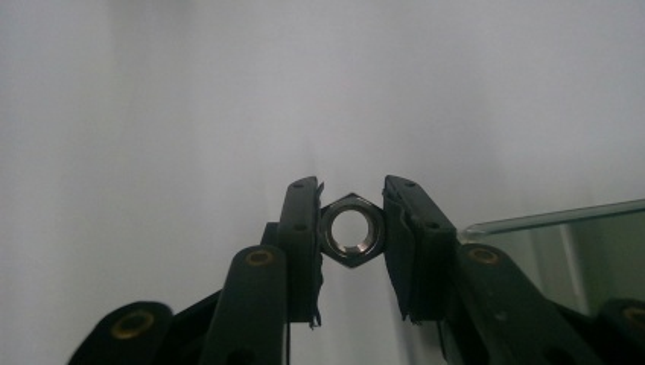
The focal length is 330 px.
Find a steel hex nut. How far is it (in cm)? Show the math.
Location: (352, 256)
Opposite edges: (352, 193), (352, 266)
Size in the image = 266 − 193 = 73 px
Physical size ≈ 2.0 cm
Distance = focal length × physical size / size in the image = 330 × 2.0 / 73 = 9.0 cm
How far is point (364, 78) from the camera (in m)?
0.15
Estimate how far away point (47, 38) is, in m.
0.15
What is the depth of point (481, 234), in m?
0.15
